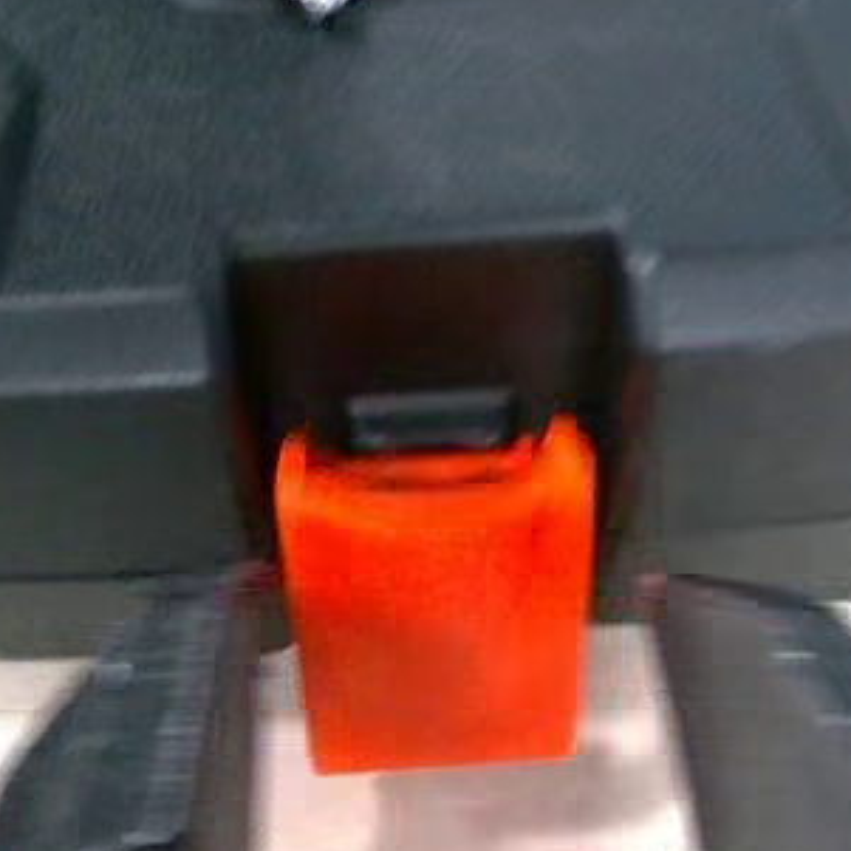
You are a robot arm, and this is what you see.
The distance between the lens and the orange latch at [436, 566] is 4.0in.
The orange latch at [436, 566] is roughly 1.1in across.
